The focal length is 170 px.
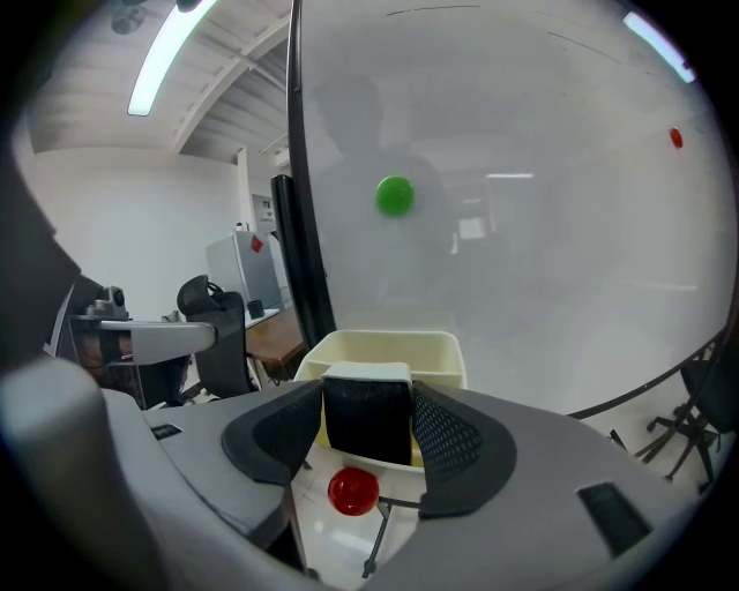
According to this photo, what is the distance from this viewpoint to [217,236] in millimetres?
1903

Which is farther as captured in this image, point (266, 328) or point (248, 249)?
point (248, 249)

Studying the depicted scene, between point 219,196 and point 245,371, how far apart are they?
2.68 m

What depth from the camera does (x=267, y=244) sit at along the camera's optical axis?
6.612ft

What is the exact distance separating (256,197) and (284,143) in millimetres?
1081

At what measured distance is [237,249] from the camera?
64.03 inches

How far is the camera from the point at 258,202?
7.437ft

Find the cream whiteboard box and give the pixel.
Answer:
(387, 343)

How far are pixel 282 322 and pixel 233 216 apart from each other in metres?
2.25

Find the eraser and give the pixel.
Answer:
(367, 429)

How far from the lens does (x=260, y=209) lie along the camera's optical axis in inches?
90.90

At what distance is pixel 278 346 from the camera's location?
0.73 metres

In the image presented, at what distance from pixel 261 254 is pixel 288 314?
3.884 ft

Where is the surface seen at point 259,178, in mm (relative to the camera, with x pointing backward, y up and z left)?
(-2227, 1894, 1754)

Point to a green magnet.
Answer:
[395,193]

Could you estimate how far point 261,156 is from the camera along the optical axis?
2204mm

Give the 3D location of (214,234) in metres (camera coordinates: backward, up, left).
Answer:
(-1.857, 0.835, 2.107)

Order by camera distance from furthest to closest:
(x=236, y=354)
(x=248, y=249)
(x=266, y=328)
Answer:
(x=248, y=249) → (x=266, y=328) → (x=236, y=354)

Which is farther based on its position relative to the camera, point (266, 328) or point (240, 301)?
point (266, 328)

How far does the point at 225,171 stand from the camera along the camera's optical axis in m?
1.88
